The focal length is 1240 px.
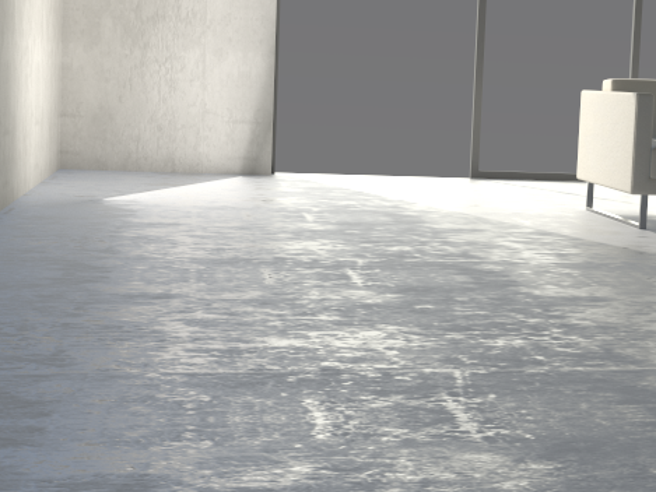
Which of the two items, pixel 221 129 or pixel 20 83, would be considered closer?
pixel 20 83

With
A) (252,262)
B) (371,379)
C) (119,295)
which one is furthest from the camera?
(252,262)

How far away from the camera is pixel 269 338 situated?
2856 millimetres

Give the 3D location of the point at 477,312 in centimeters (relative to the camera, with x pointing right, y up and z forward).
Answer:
(39, -17, 324)

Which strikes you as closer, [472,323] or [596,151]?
[472,323]

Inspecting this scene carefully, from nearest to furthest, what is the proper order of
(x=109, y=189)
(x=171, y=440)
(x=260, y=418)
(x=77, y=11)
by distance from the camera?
1. (x=171, y=440)
2. (x=260, y=418)
3. (x=109, y=189)
4. (x=77, y=11)

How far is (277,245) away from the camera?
4.41 metres

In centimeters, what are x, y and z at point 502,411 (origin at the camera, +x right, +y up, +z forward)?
(32, -30, 227)

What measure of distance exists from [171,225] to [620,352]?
8.07ft

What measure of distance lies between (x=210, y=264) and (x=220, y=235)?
2.34ft

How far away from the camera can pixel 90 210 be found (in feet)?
17.4

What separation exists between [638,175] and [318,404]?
328cm

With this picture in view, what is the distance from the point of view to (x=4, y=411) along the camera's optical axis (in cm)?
222

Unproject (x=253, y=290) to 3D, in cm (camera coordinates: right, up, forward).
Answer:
(-20, -12, 349)

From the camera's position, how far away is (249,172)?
7438 millimetres

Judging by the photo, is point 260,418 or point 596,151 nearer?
point 260,418

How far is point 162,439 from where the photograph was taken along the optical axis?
81.5 inches

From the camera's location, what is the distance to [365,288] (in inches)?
140

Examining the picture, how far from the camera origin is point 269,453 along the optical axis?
6.56 ft

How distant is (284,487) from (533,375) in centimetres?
87

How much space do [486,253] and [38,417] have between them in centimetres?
242

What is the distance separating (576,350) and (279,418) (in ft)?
2.92

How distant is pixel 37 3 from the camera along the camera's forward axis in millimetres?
6109
